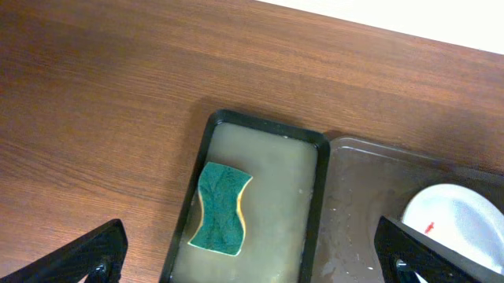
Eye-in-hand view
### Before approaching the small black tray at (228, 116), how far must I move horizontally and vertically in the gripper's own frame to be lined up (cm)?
3.8 cm to the left / 7.2 cm down.

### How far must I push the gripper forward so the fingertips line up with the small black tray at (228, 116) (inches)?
12.4 in.

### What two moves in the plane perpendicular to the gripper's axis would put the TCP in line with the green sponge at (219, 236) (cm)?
4.4 cm to the left / 18.9 cm down.

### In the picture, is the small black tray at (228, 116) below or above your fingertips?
Above.

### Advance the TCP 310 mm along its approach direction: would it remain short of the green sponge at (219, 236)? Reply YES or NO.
NO.

